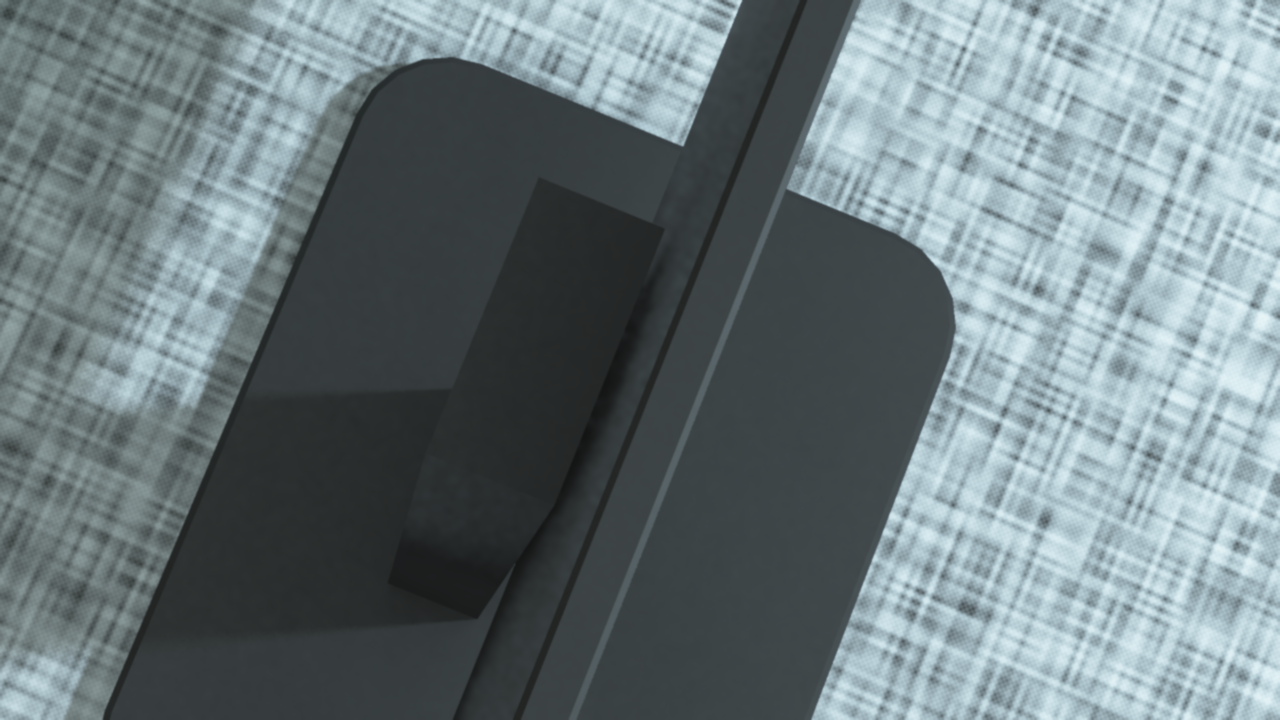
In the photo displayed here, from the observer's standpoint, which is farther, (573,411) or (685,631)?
(685,631)

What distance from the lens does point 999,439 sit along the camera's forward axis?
90.9 cm

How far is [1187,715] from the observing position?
90.3 cm

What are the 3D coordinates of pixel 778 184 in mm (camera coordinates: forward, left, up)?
(473, -19, 24)

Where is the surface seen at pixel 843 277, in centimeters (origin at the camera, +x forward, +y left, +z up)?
(90.1, -5.4, 2.2)

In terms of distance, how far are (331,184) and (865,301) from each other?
14.4 cm

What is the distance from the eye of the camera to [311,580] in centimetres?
87.5

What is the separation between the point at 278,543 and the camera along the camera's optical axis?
0.876 m

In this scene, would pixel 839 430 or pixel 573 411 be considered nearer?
pixel 573 411

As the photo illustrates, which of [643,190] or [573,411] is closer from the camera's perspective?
[573,411]

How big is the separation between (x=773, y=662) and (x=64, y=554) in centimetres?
18.6

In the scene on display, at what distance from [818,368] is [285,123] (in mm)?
156

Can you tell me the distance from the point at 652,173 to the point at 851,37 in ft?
0.228

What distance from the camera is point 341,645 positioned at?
873 millimetres

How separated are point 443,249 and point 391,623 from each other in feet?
0.325

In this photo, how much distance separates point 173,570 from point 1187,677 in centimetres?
26.9

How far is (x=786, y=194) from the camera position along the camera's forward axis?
90.3 centimetres

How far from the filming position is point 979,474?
0.907m

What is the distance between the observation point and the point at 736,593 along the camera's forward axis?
885 mm

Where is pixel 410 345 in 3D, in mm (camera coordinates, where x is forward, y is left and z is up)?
(887, 60, 4)

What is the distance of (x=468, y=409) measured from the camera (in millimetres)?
613
